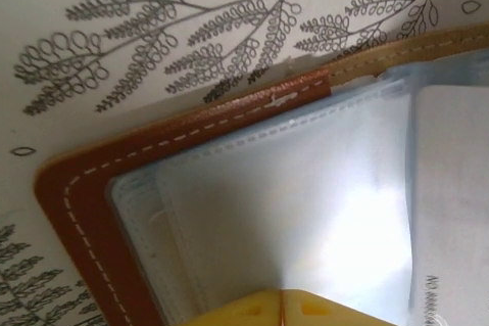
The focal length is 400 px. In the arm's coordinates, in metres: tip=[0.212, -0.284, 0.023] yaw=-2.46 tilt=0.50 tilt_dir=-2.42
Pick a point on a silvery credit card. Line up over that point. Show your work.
Silvery credit card: pixel (486, 223)
Where the gripper would land: (263, 281)
Gap right in the picture ≈ 0.044 m
Gap up in the picture ≈ 0.019 m
Picture right, in the arm's axes = (cos(yaw), sin(yaw)) = (cos(-2.46), sin(-2.46)) = (-0.777, -0.630)
Picture up, in the arm's axes = (-sin(yaw), cos(yaw)) = (0.630, -0.777)
Move = gap right · picture right + gap up · picture up = 0.044 · (-0.777, -0.630) + 0.019 · (0.630, -0.777) = (-0.022, -0.042) m
Target = tip + move = (0.212, -0.284) + (-0.022, -0.042) = (0.190, -0.326) m
Distance to move = √((-0.022)² + (-0.042)²) = 0.047 m
Lined up before the move (within 0.02 m)? 0.047 ≥ 0.02, so no
